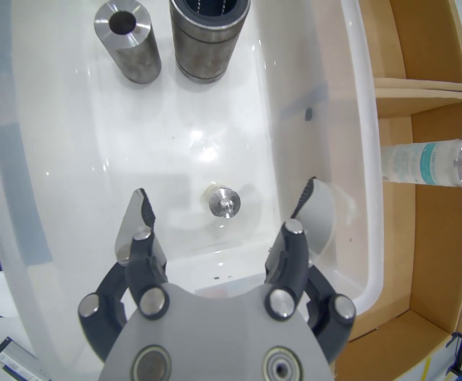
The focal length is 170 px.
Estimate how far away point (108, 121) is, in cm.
15.9
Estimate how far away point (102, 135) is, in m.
0.16
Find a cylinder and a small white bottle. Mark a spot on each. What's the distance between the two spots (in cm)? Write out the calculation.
Cylinder: at (122, 23), depth ≈ 11.3 cm
Small white bottle: at (400, 167), depth ≈ 15.3 cm
Difference in the image plane ≈ 26.0 cm
Depth difference = 15.3 - 11.3 = 4.0 cm
Total distance = √(difference in the image plane² + depth difference²) = √(26.0² + 4.0²) = 26.3 cm
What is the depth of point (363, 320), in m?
0.23
